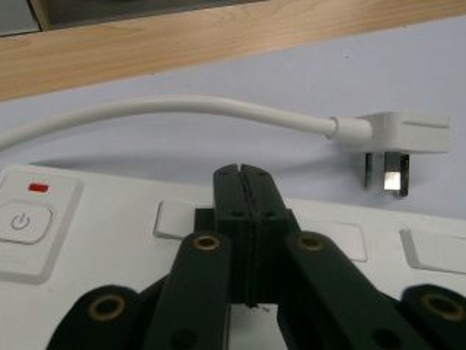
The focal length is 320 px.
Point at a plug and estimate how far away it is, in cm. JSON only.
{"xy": [409, 134], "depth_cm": 13.2}
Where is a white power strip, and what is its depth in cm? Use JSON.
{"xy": [15, 279], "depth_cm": 9.6}
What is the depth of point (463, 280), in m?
0.11
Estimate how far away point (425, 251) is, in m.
0.11
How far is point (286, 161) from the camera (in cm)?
16.3
